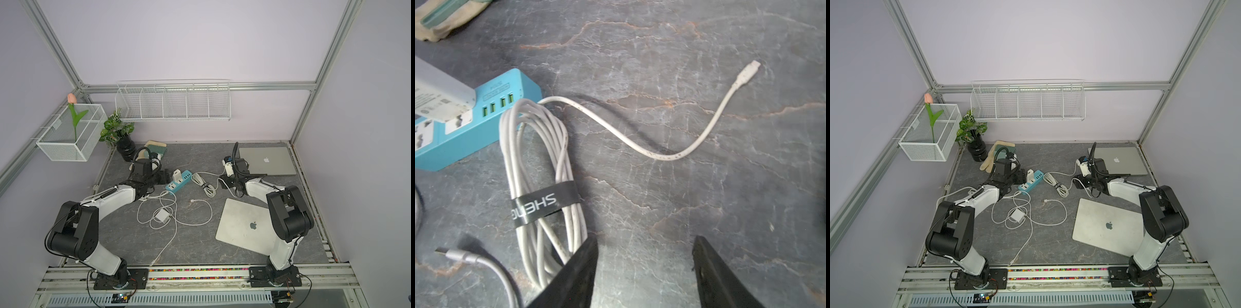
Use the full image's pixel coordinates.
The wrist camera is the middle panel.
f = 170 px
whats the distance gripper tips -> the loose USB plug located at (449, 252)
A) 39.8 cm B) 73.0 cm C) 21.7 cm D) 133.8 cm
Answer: C) 21.7 cm
